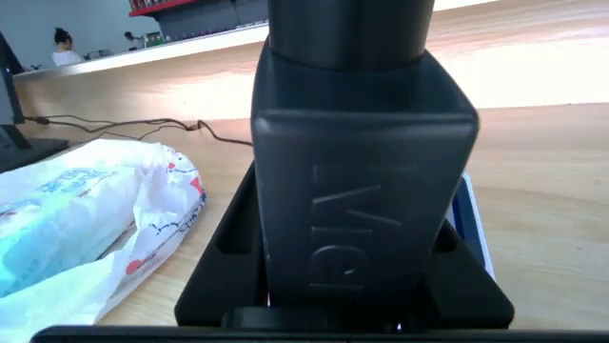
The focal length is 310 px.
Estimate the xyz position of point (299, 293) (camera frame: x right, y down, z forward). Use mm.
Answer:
(-2, 30, 76)

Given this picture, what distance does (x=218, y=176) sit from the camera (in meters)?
0.46

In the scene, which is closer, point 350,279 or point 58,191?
point 350,279

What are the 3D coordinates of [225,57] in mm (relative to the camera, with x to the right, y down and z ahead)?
(-158, -226, 622)

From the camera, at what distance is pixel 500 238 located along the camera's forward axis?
0.27m

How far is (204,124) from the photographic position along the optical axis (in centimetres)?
63.6

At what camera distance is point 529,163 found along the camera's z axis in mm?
353

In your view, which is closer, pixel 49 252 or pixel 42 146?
pixel 49 252

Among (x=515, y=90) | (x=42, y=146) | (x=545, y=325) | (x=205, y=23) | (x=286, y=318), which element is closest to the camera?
(x=286, y=318)

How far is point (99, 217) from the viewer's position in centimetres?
33.5

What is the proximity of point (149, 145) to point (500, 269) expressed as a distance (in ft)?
1.45

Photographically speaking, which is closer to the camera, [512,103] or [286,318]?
[286,318]

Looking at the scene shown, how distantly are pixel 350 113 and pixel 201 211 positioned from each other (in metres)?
0.36

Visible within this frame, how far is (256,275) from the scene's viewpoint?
73 millimetres

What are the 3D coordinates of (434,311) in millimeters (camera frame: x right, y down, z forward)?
(28, 30, 68)

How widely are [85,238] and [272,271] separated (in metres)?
0.33

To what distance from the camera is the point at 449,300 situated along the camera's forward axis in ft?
0.23

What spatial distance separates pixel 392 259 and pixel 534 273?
9.03 inches

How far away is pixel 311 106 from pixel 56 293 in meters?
0.27

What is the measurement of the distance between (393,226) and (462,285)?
27 millimetres

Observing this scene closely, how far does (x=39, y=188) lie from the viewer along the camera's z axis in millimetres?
342

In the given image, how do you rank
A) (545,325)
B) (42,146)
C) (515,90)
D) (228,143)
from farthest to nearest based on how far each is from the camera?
(42,146)
(228,143)
(515,90)
(545,325)

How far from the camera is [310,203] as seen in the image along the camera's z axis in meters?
0.06
